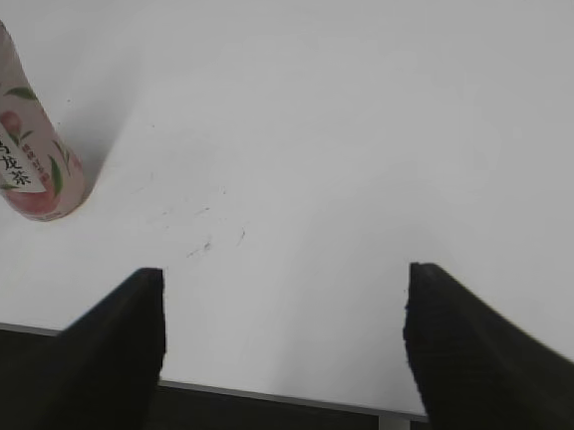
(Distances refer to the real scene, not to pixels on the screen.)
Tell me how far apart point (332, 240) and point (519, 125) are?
219mm

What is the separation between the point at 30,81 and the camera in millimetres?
506

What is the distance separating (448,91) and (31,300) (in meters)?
0.415

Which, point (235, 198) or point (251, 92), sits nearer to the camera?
point (235, 198)

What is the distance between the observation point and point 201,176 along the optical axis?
43.3 centimetres

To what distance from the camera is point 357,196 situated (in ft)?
1.368

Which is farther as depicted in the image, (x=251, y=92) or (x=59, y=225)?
(x=251, y=92)

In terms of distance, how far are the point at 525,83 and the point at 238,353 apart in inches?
15.20

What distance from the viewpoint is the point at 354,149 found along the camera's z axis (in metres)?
0.446

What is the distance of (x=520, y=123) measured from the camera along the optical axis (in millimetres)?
459

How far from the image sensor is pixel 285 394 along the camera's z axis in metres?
0.329

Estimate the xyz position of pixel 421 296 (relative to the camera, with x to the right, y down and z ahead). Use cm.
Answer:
(3.0, 1.8, 10.8)

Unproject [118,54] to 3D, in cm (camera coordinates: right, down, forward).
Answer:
(-18.2, -17.4, 52.8)

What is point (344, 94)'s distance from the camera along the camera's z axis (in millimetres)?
487

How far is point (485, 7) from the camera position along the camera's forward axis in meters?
0.562

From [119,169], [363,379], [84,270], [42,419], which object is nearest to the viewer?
[42,419]

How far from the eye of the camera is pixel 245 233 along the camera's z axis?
40.0cm

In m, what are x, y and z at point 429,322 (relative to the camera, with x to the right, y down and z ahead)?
(0.030, 0.023, 0.104)

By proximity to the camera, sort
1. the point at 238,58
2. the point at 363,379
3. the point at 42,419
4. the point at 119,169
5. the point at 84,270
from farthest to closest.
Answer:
the point at 238,58 > the point at 119,169 > the point at 84,270 > the point at 363,379 > the point at 42,419

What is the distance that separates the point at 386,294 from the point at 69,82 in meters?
0.382

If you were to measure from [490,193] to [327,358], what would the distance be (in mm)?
201

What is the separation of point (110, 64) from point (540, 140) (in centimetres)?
43.6

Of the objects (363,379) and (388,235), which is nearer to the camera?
(363,379)
